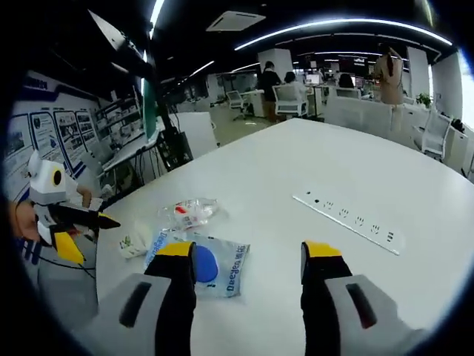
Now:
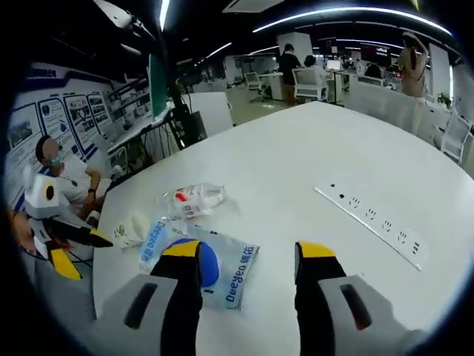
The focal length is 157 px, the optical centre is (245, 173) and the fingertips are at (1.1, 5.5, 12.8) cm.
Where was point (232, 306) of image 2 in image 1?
[232, 294]
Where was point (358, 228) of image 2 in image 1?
[332, 225]
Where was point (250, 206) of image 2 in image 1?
[240, 215]
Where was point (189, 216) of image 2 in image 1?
[188, 226]
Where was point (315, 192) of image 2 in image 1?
[293, 199]
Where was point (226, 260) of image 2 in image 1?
[223, 259]
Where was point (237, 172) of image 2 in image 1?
[226, 187]
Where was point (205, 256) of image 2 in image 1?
[205, 257]
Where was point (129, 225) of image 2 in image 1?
[135, 236]
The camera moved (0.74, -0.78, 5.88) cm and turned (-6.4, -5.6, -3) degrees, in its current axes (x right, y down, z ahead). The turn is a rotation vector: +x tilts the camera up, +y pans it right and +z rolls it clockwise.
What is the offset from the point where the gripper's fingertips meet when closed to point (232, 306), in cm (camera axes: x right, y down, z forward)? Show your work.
Same point in image 1: (232, 294)
Lens distortion: too large to triangulate
Depth by eye ≈ 13.9 cm
Right of the camera ≈ -1.6 cm
Down from the camera ≈ 16.3 cm
From the fingertips = (right, down, depth) − fingertips = (-1.6, 16.3, 13.9) − (1.1, 5.5, 12.8) = (-2.7, 10.8, 1.1) cm
Between the fingers? no
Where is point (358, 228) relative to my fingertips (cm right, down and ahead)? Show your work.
Same point in image 1: (332, 225)
Lens distortion: too large to triangulate
Depth by eye ≈ 19.9 cm
Right of the camera ≈ 19.1 cm
Down from the camera ≈ 9.3 cm
From the fingertips = (right, down, depth) − fingertips = (19.1, 9.3, 19.9) − (1.1, 5.5, 12.8) = (18.0, 3.8, 7.1) cm
Between the fingers? no
